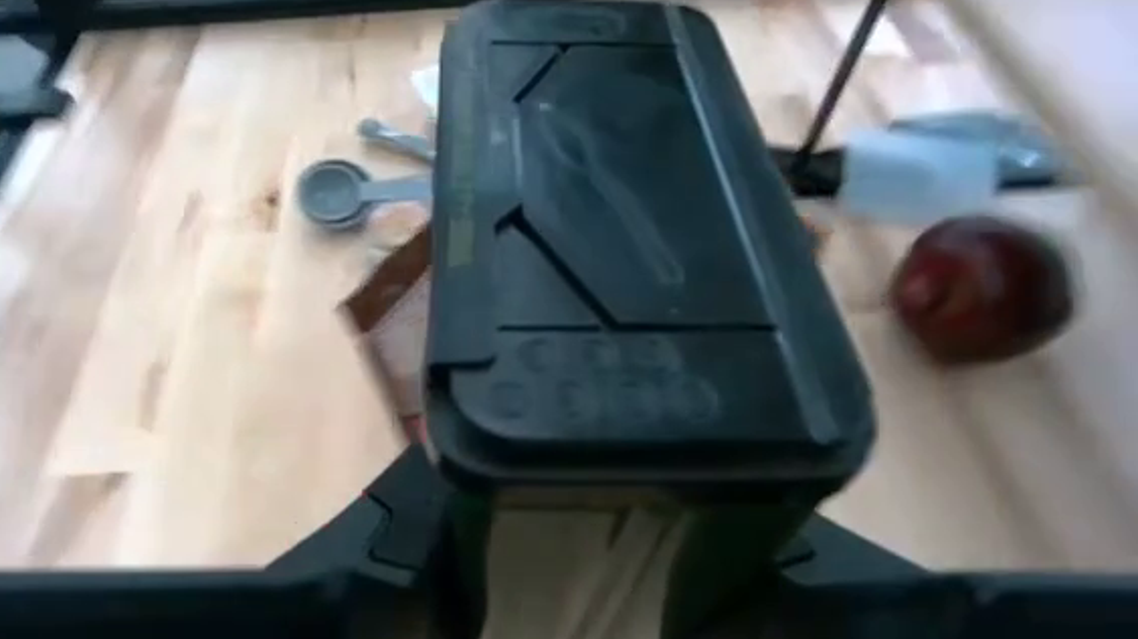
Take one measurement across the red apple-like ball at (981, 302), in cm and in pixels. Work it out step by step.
Actual size ≈ 6.4 cm
Edges: (975, 218), (986, 361)
Size in the image = √((986 - 975)² + (361 - 218)²) = 143 px
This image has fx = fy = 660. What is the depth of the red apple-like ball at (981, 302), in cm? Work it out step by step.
Distance = focal length · actual size / size in the image = 660 · 6.4 / 143 = 29.5 cm
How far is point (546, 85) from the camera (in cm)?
7.3
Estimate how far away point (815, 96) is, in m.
0.441
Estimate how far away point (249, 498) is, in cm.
29.4
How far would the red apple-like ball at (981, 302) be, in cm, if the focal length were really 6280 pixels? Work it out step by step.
Distance = focal length · actual size / size in the image = 6280 · 6.4 / 143 = 281.1 cm
